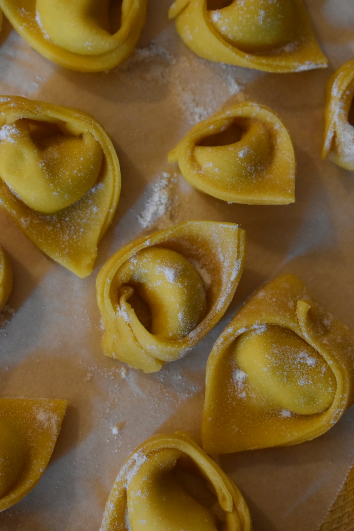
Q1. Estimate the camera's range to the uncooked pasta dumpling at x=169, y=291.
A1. 174 millimetres

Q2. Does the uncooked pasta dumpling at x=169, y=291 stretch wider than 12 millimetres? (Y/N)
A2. Y

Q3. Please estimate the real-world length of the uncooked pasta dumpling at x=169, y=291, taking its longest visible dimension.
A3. 44 millimetres

